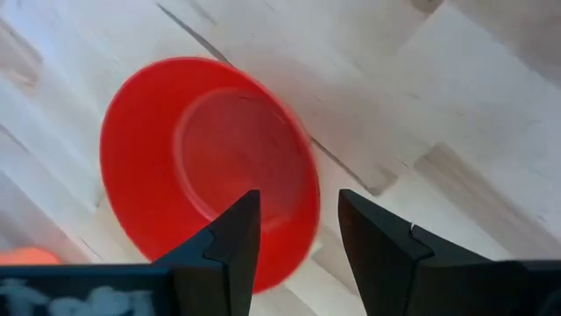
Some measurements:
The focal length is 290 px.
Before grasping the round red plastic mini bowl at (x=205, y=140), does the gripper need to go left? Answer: Yes
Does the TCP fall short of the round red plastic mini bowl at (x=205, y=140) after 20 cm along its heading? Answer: No
